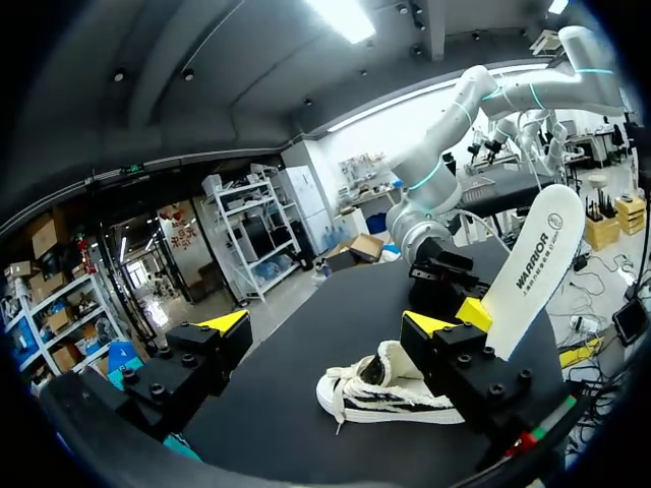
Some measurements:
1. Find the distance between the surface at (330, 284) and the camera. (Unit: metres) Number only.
0.81
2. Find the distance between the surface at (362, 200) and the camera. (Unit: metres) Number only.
4.55
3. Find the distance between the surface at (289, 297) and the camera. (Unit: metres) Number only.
2.88
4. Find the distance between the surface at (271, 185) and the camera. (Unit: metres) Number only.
3.66
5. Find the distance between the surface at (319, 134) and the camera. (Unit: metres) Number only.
4.75
